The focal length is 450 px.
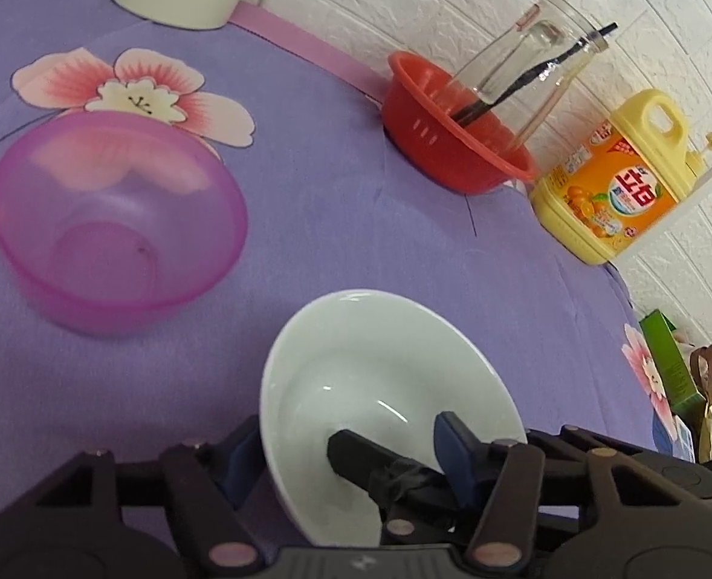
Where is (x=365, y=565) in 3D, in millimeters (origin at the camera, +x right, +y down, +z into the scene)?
(1, 39, 56)

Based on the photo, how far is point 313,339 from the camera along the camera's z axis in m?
0.157

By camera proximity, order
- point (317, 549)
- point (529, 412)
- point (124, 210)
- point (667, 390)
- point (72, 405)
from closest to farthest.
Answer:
point (317, 549) → point (72, 405) → point (124, 210) → point (529, 412) → point (667, 390)

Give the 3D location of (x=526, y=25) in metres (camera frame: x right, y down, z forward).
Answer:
(0.142, -0.226, 0.315)

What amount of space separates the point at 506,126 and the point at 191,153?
329 mm

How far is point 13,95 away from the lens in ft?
0.609

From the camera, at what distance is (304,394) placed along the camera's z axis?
0.164 m

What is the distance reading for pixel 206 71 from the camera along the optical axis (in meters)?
0.307

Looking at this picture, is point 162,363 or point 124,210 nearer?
point 162,363

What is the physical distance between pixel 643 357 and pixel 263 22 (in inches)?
24.07

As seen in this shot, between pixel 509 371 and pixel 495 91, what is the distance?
0.255 meters

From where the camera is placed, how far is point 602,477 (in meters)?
0.077

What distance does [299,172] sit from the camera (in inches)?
11.51

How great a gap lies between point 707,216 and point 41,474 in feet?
2.947

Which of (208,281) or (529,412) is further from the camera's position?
(529,412)

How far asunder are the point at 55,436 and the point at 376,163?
0.308 metres

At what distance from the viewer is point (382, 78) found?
1.616 feet

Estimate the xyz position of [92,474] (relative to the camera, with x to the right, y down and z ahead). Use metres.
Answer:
(-0.057, 0.039, 0.079)

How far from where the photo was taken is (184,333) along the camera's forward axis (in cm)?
17.7

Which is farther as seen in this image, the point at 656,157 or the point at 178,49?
the point at 656,157

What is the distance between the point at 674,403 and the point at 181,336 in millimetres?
855

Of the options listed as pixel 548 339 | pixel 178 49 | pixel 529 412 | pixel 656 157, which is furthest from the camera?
pixel 656 157

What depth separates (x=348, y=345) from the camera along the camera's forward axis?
0.172 metres
